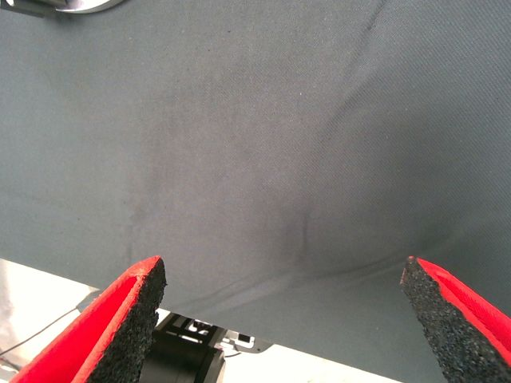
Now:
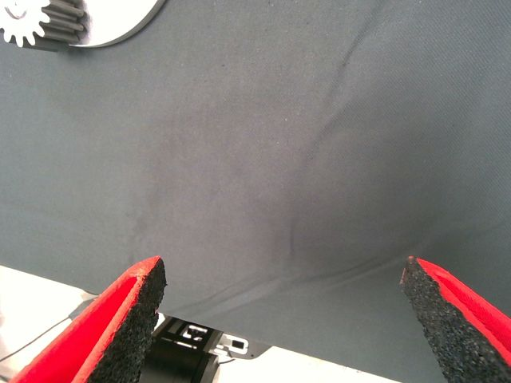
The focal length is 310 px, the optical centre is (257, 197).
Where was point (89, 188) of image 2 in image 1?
[82, 173]
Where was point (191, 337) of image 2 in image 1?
[196, 330]
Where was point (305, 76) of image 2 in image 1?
[323, 43]
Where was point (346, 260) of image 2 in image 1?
[366, 254]
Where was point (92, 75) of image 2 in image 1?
[83, 45]
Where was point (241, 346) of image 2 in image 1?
[247, 340]
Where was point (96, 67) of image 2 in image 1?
[87, 36]
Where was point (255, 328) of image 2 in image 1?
[264, 327]
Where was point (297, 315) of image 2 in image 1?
[309, 314]
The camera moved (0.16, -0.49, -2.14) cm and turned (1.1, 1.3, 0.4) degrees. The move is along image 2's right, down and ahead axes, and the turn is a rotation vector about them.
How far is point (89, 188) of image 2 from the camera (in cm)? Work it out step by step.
Match in image 1: (82, 173)
Lens distortion: small
Corrected for the turn = (82, 173) rotated by (-1.1, -1.3, -0.4) degrees = (73, 180)
Parallax in x = 73 - 89 = -16 px
Pixels from centre = 73 - 257 = -184 px
Depth = (focal length * move right - pixels from centre * move ahead) / parallax = (310 * 0.16 - (-184) * (-2.14)) / (-16) = (49.6 - 393.76) / (-16) = -344.16 / (-16) = 21.5 cm
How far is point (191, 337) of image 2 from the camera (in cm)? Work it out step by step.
Match in image 1: (196, 330)
Lens distortion: small
Corrected for the turn = (196, 330) rotated by (-1.1, -1.3, -0.4) degrees = (189, 338)
Parallax in x = 189 - 191 = -2 px, too small to triangulate
Depth by eye: about 64.7 cm
